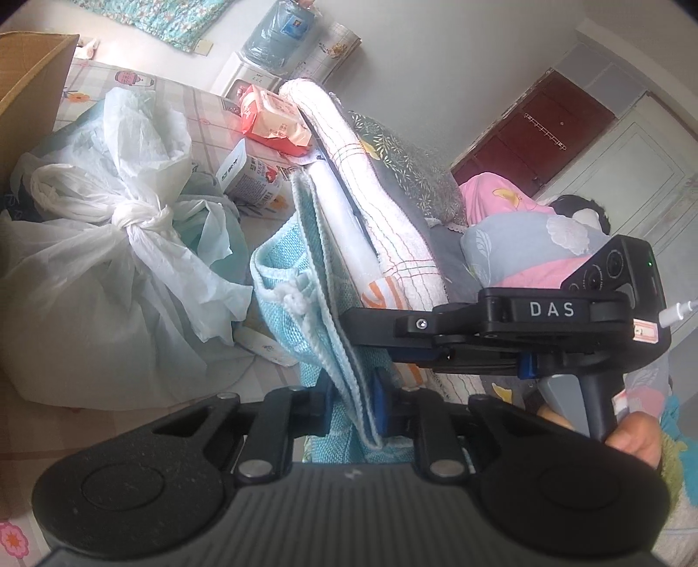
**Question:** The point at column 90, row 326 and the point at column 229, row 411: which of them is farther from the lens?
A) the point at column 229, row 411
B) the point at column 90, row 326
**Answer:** B) the point at column 90, row 326

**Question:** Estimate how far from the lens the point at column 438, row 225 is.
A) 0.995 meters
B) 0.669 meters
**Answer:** B) 0.669 meters

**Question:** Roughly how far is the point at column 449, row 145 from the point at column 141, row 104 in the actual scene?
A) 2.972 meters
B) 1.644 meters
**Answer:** A) 2.972 meters

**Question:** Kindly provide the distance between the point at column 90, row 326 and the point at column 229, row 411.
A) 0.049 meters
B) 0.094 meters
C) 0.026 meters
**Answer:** B) 0.094 meters

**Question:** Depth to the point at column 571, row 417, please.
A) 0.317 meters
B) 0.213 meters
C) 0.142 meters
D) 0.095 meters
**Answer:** C) 0.142 meters

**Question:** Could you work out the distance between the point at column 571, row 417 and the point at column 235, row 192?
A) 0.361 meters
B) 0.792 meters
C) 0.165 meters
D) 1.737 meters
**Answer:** A) 0.361 meters

